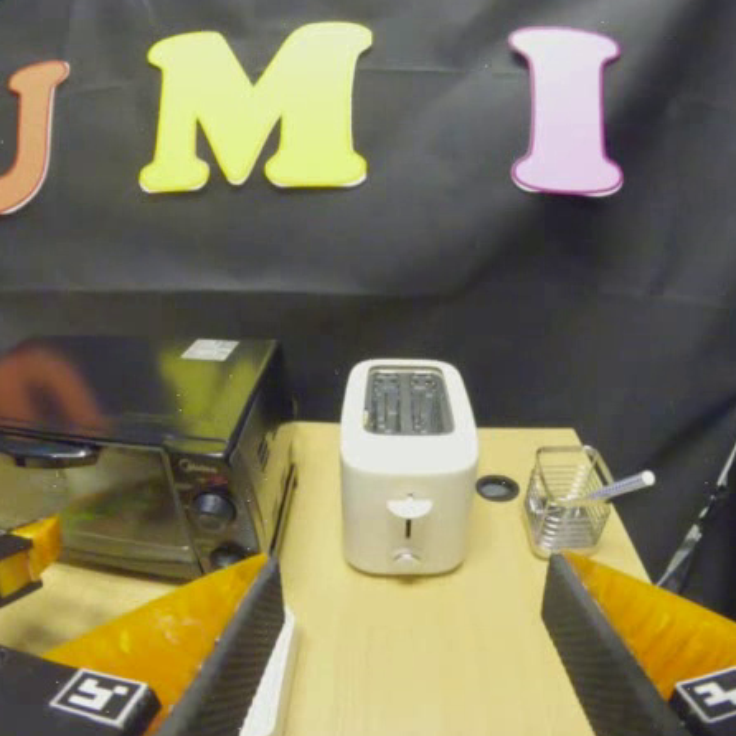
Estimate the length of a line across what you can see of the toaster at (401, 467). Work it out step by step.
Physical size ≈ 10.7 cm
Edges: (342, 467), (477, 467)
Apparent size = 477 − 342 = 135 px
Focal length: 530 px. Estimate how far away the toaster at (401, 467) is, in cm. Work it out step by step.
Depth = focal length × physical size / apparent size = 530 × 10.7 / 135 = 42.0 cm
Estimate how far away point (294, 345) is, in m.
0.785
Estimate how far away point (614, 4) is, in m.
0.547
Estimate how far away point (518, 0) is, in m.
0.572
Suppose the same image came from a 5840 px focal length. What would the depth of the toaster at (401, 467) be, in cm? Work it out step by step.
Depth = focal length × physical size / apparent size = 5840 × 10.7 / 135 = 462.9 cm
